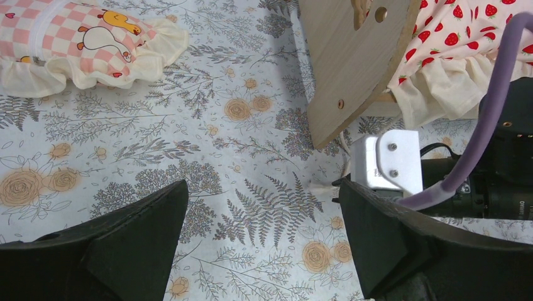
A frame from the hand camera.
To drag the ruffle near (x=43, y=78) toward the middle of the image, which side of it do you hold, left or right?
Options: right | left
right
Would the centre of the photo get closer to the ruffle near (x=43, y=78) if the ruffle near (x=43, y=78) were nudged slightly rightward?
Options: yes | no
yes
